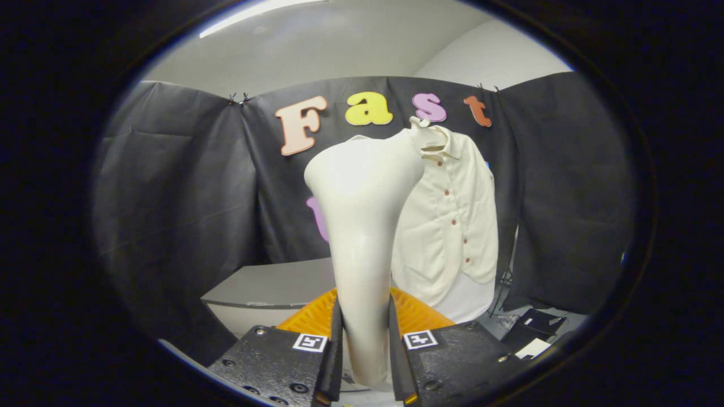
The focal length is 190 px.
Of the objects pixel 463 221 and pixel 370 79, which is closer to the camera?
pixel 463 221

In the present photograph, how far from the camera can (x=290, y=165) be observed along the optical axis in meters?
0.82

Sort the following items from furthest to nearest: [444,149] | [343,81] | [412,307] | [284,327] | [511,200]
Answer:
[511,200], [343,81], [444,149], [412,307], [284,327]

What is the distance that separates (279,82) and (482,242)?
1418mm

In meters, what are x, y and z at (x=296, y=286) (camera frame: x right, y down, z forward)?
(-0.201, 0.244, 0.456)

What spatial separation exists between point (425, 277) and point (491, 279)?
306 mm

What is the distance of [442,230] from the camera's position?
0.53 m

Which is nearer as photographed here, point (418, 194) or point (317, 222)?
point (418, 194)

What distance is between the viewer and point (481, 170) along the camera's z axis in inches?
21.98

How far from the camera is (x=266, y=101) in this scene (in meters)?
0.75

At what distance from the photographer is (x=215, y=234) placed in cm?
60.1

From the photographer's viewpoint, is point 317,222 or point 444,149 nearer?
point 444,149

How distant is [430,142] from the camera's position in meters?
0.54

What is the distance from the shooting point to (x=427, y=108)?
85.7cm

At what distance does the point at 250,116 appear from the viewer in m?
0.75

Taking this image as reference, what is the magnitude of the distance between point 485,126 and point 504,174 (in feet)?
1.24

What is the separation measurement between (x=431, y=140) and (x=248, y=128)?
0.92 m

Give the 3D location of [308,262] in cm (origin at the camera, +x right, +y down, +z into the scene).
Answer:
(-22.4, 22.6, 65.8)

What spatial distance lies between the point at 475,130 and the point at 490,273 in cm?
94.1

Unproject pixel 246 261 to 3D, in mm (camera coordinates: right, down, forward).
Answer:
(-563, 270, 701)

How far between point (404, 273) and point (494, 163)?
98.1 centimetres

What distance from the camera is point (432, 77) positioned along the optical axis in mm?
937

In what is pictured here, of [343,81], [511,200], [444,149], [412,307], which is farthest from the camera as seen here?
[511,200]
